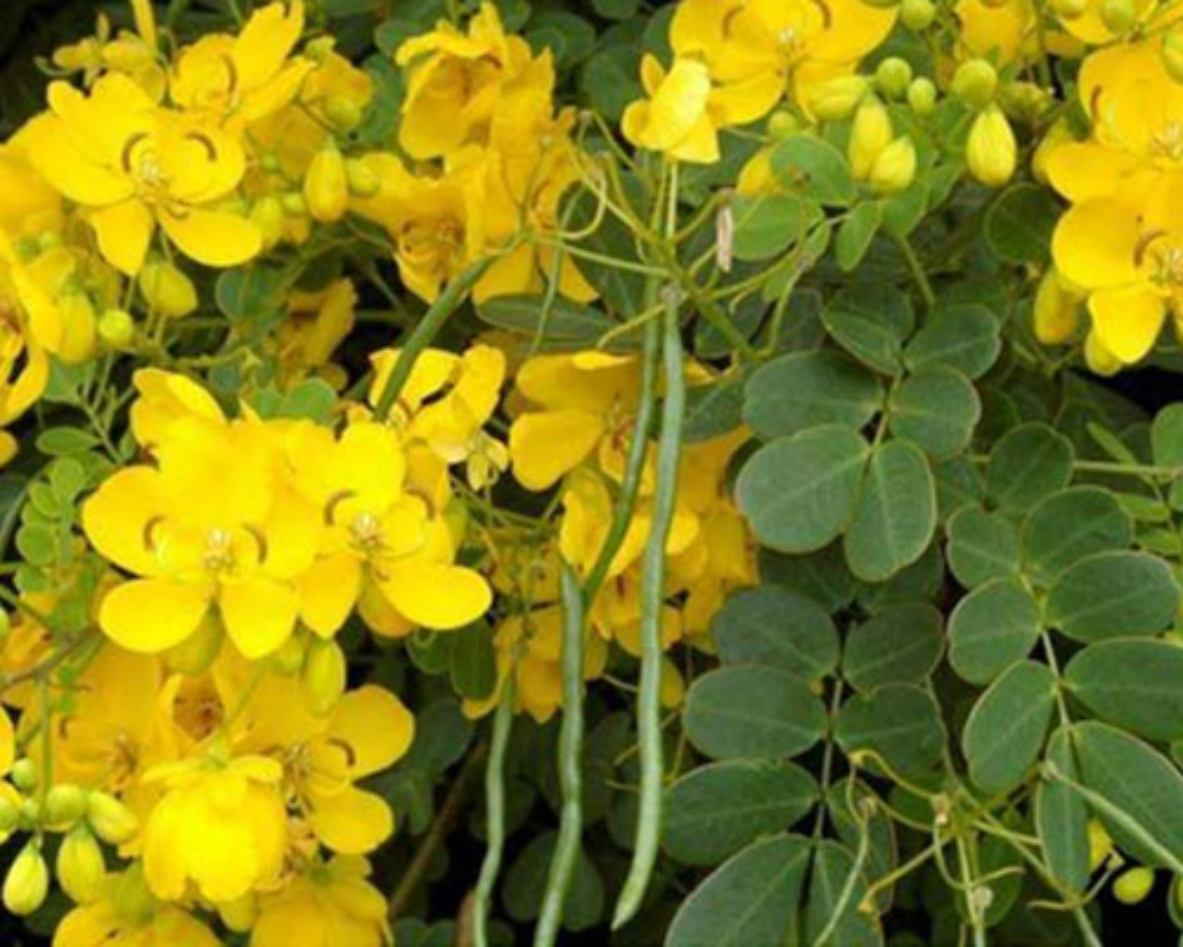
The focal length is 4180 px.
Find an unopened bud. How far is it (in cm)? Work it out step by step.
Pixel: (322, 675)
Edge pixels: (322, 713), (325, 640)
Size in the image = sqrt((325 - 322)^2 + (713 - 640)^2) = 73 px
Actual size ≈ 1.2 cm
Distance from the camera = focal length * actual size / size in the image = 4180 * 1.2 / 73 = 68.7 cm
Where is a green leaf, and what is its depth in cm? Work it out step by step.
Pixel: (1063, 817)
Edge pixels: (1054, 732), (1072, 891)
Size in the image = sqrt((1072 - 1054)^2 + (891 - 732)^2) = 160 px
Actual size ≈ 2.6 cm
Distance from the camera = focal length * actual size / size in the image = 4180 * 2.6 / 160 = 67.9 cm
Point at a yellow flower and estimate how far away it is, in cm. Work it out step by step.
Pixel: (143, 174)
Edge pixels: (48, 112), (259, 249)
Size in the image = sqrt((259 - 48)^2 + (249 - 112)^2) = 252 px
Actual size ≈ 4.4 cm
Distance from the camera = focal length * actual size / size in the image = 4180 * 4.4 / 252 = 73.0 cm
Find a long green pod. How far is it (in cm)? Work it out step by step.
Pixel: (651, 623)
Edge pixels: (618, 926), (675, 292)
Size in the image = sqrt((675 - 618)^2 + (926 - 292)^2) = 637 px
Actual size ≈ 9.9 cm
Distance from the camera = focal length * actual size / size in the image = 4180 * 9.9 / 637 = 65.0 cm
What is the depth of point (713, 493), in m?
0.726
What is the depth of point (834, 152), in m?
0.703
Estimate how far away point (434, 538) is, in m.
0.672
